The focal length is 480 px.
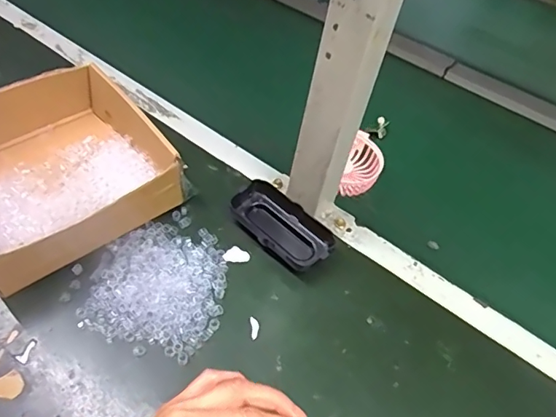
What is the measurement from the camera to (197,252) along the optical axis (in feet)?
1.521

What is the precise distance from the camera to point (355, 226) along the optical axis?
52.9 centimetres

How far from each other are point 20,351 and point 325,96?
1.118 feet

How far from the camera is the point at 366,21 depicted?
0.362 metres

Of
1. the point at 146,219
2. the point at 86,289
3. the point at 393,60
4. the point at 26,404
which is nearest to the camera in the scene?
the point at 26,404

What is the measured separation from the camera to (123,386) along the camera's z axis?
388 mm

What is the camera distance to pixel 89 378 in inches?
15.22

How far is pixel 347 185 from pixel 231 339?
0.237 meters

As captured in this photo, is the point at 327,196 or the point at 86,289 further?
the point at 327,196

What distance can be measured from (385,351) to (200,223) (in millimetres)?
214

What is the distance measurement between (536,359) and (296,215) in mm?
253

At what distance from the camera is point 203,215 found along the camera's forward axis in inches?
19.81

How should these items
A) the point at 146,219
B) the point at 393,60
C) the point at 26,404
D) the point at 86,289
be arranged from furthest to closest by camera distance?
the point at 393,60 > the point at 146,219 > the point at 86,289 > the point at 26,404

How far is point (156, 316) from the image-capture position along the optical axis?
0.416 m

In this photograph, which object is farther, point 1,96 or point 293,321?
point 1,96

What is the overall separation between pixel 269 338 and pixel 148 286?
11.8 centimetres

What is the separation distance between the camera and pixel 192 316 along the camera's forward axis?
42.2 centimetres

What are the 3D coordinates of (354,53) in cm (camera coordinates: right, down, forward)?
(5.8, -11.9, 38.4)

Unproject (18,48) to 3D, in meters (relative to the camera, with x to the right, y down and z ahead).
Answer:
(-0.369, -0.228, 0.660)

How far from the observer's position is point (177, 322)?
16.37 inches

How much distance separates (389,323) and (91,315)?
269 millimetres

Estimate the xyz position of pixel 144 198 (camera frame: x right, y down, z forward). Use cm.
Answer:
(-12.7, -1.0, 45.2)

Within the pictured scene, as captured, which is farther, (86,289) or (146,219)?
(146,219)
